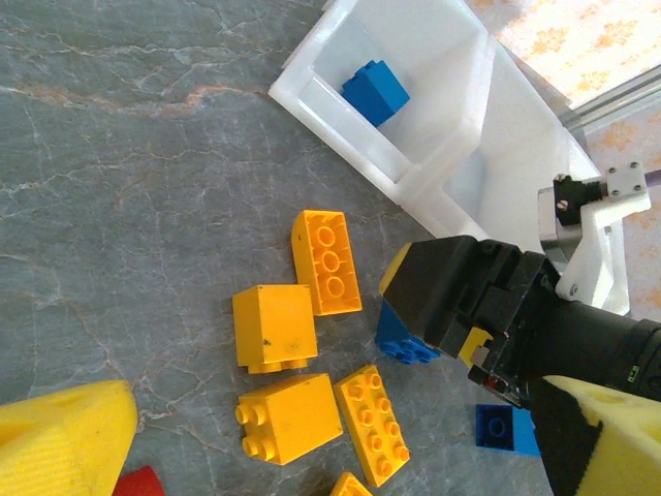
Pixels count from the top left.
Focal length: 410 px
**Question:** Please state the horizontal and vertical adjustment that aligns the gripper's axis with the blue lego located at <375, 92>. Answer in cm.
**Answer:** right 3 cm, up 4 cm

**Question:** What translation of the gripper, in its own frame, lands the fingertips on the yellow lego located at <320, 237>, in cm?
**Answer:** left 1 cm, down 3 cm, forward 17 cm

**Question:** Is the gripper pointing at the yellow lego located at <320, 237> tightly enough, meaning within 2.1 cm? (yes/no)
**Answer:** no

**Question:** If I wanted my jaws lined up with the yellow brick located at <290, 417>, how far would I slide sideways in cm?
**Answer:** left 2 cm

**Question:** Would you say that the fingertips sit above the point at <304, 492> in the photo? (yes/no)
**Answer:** yes

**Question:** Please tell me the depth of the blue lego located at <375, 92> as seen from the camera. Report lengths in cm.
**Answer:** 31 cm

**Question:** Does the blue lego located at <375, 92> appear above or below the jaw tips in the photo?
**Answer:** above

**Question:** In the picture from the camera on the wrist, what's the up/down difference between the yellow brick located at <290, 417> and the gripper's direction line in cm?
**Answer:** down 9 cm

